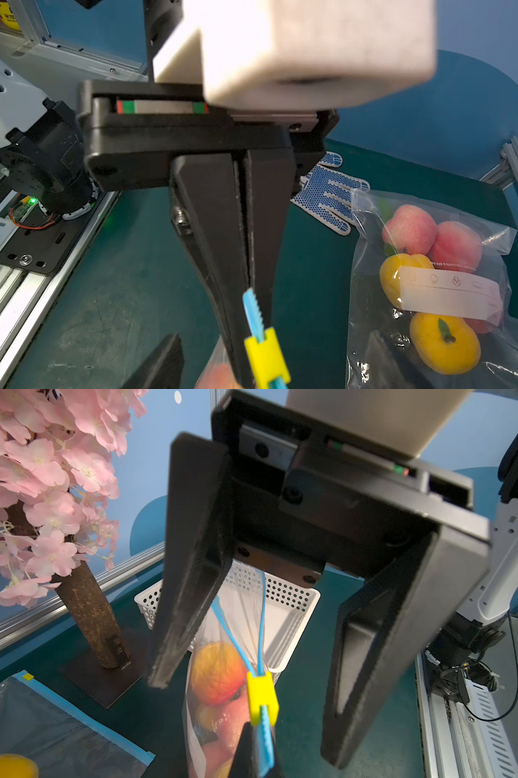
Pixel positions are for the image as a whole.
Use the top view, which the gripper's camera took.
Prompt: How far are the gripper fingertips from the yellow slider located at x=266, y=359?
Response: 0.008 m.

